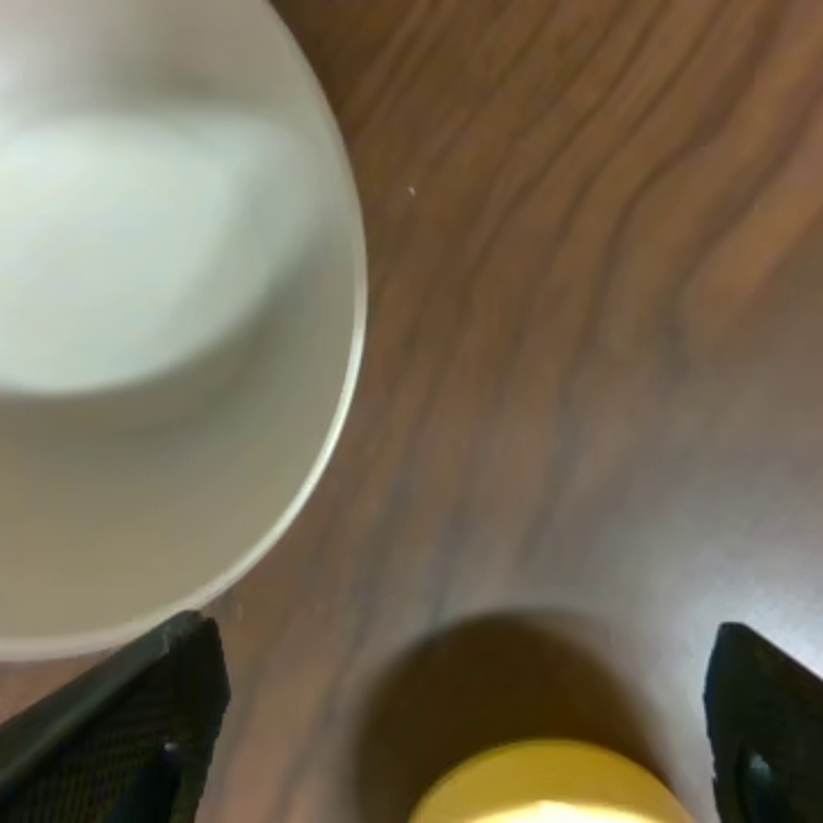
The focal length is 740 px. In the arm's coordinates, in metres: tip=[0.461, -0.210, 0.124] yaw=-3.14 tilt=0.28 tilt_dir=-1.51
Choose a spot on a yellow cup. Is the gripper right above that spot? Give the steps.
Yellow cup: pixel (540, 780)
Where the gripper would land: (463, 462)
Offset right in the image: about 0.024 m
Offset up in the image: about -0.086 m
Image right, in the arm's axes = (cos(yaw), sin(yaw)) = (cos(-3.14), sin(-3.14)) = (-1.000, -0.002)
Image up, in the arm's axes = (-sin(yaw), cos(yaw)) = (0.002, -1.000)
Move = offset right * image right + offset up * image up = 0.024 * (-1.000, -0.002) + (-0.086) * (0.002, -1.000) = (-0.024, 0.086) m
New position = tip + move = (0.461, -0.210) + (-0.024, 0.086) = (0.437, -0.124) m
Distance to move = sqrt((-0.024)^2 + 0.086^2) = 0.089 m
Lined up (within 0.02 m)? 0.089 >= 0.02, so no
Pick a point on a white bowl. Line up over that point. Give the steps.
White bowl: pixel (12, 488)
Where the gripper would land: (463, 462)
Offset right in the image: about -0.129 m
Offset up in the image: about -0.006 m
Image right, in the arm's axes = (cos(yaw), sin(yaw)) = (cos(-3.14), sin(-3.14)) = (-1.000, -0.002)
Image up, in the arm's axes = (-sin(yaw), cos(yaw)) = (0.002, -1.000)
Move = offset right * image right + offset up * image up = -0.129 * (-1.000, -0.002) + (-0.006) * (0.002, -1.000) = (0.129, 0.006) m
New position = tip + move = (0.461, -0.210) + (0.129, 0.006) = (0.590, -0.204) m
Distance to move = sqrt(0.129^2 + 0.006^2) = 0.129 m
Already lined up (within 0.02 m)? 0.129 >= 0.02, so no
